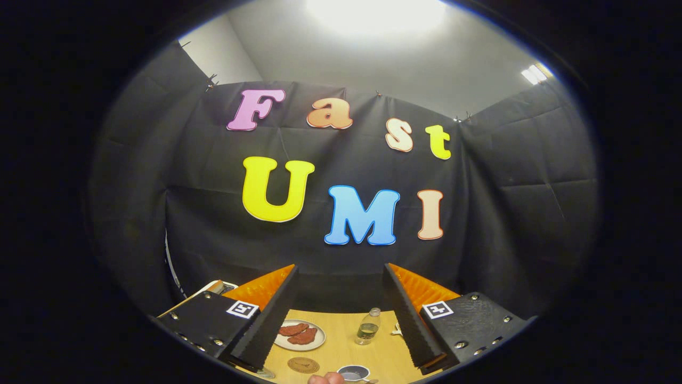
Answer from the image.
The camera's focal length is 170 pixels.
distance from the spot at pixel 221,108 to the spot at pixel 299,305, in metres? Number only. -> 1.264
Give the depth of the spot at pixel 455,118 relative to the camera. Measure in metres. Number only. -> 1.047
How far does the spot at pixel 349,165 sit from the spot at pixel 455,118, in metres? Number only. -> 1.054
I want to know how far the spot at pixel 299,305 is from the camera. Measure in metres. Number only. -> 0.668
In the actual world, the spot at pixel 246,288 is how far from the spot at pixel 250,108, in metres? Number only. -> 0.992
